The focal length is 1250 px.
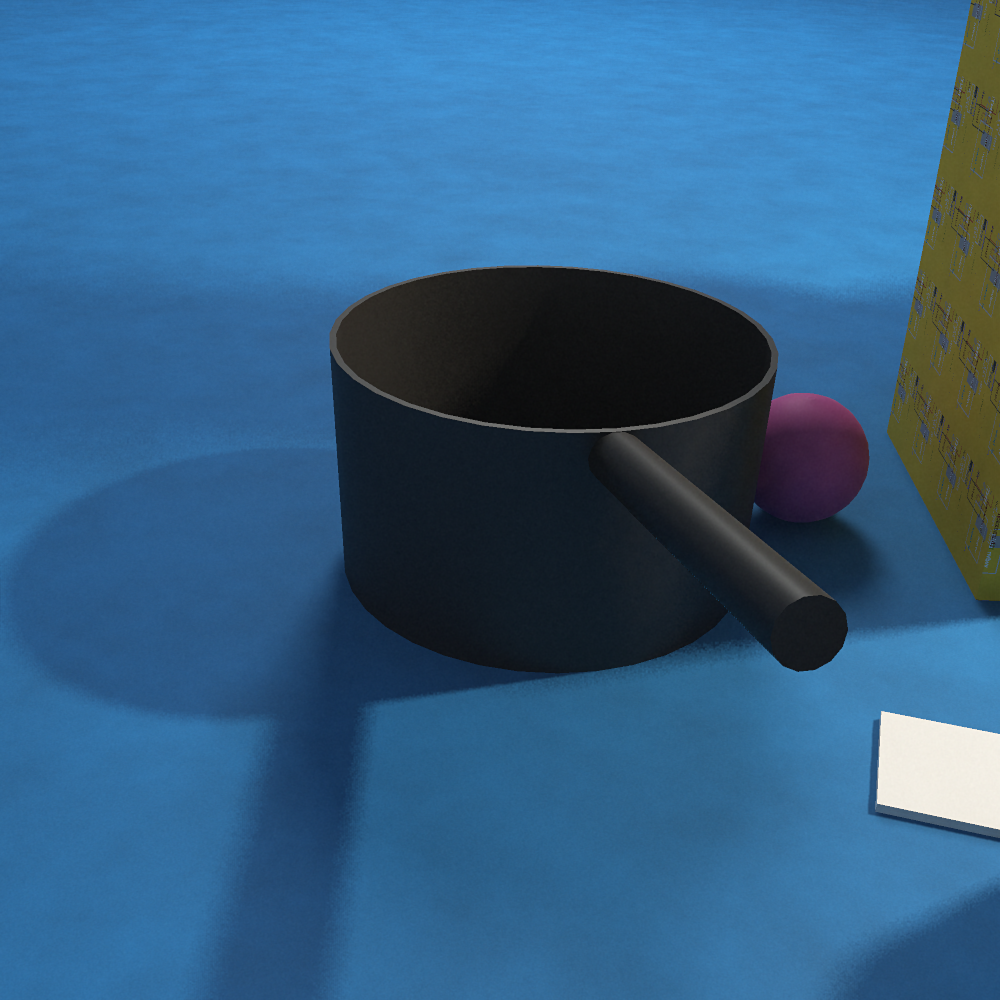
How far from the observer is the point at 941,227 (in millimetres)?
667

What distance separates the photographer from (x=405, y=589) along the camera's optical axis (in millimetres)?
539

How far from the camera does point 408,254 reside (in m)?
1.03

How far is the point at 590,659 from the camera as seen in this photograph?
0.53 meters

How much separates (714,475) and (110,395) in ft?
1.38

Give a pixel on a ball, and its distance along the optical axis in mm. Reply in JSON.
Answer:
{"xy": [810, 458], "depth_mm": 613}

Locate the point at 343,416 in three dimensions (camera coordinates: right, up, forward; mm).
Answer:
(-67, 36, 538)

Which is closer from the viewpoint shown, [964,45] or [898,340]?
[964,45]

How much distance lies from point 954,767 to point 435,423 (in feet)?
0.79

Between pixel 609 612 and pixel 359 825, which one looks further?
pixel 609 612

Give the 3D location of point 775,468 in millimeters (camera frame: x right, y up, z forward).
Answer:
(136, 16, 620)

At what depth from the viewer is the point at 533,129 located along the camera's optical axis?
4.746ft

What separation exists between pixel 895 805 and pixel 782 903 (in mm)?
67

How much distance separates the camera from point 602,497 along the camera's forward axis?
0.49 meters

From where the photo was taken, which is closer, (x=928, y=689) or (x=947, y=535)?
(x=928, y=689)

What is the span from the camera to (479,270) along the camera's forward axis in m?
0.64

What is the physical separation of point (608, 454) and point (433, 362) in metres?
0.21

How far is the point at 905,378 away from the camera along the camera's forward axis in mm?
720
